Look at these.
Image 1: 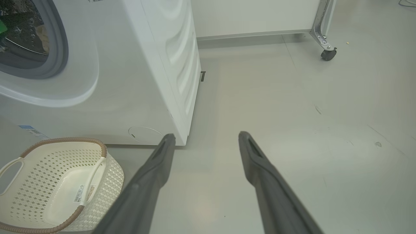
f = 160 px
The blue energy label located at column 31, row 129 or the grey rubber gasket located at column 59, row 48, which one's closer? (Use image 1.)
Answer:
grey rubber gasket
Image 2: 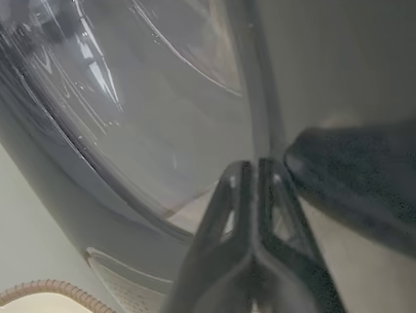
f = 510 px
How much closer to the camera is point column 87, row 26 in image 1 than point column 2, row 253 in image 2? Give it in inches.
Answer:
19.0
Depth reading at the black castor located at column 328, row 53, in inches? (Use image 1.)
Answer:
28.8
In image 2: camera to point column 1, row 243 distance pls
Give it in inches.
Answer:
29.2
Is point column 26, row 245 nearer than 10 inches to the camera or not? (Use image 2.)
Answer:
No.
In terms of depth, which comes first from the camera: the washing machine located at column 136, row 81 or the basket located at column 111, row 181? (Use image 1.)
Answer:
washing machine
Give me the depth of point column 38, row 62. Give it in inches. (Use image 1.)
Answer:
14.5
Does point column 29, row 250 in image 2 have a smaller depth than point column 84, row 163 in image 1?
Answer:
No.
